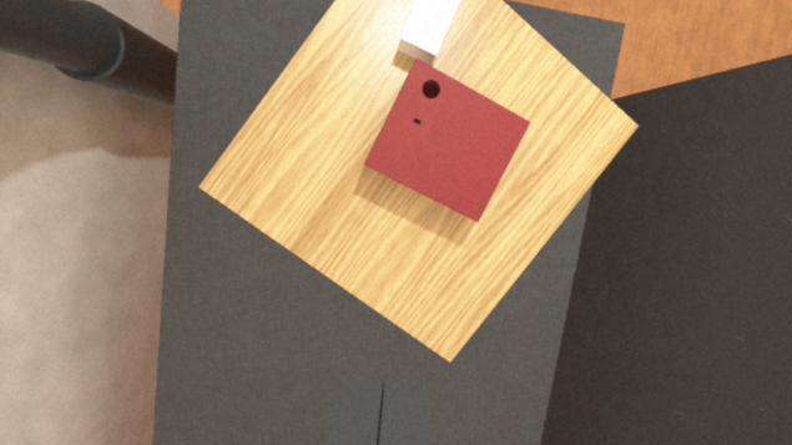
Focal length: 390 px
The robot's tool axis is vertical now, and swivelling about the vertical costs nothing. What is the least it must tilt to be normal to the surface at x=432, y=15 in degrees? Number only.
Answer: 0
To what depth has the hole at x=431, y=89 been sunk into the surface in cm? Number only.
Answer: 3
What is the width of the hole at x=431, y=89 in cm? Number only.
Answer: 2
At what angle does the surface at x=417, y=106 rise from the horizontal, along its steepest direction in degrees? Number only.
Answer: 0
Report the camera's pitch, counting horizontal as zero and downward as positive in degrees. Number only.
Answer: 80
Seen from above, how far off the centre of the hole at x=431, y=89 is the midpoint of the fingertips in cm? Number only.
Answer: 18
